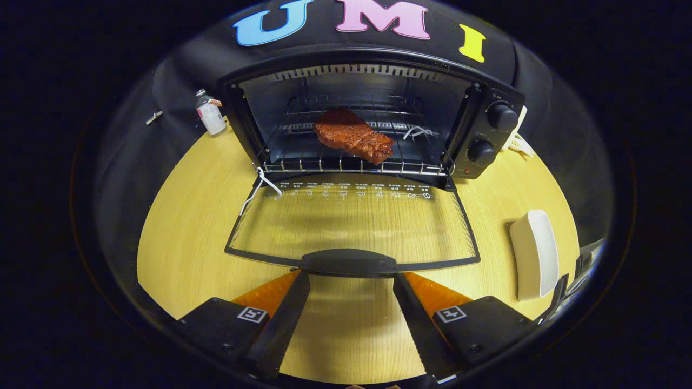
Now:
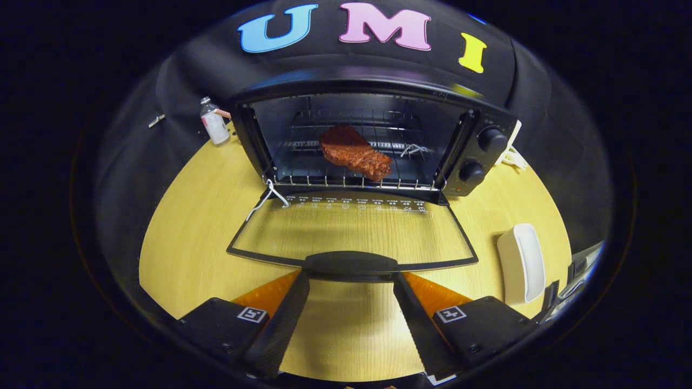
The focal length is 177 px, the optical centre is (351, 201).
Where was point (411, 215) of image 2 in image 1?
[416, 201]
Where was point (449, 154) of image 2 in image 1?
[456, 131]
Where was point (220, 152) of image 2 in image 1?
[216, 142]
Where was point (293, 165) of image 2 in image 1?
[287, 149]
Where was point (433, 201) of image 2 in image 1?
[440, 186]
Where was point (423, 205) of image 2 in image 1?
[429, 190]
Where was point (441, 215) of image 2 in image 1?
[449, 201]
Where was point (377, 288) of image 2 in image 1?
[381, 282]
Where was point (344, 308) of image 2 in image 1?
[343, 306]
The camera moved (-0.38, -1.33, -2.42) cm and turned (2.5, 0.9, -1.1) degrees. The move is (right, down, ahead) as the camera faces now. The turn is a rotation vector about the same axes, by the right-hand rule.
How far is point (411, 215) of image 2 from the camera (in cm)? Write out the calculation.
In image 1: (416, 201)
Lens distortion: small
Without the rotation = (416, 201) rotated by (-2.5, -0.9, 1.1) degrees = (413, 210)
Disparity in y = 210 - 215 = -5 px, too small to triangulate
Depth by eye: about 25.2 cm
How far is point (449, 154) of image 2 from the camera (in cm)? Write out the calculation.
In image 1: (456, 131)
Lens distortion: too large to triangulate
Depth by eye: about 18.9 cm
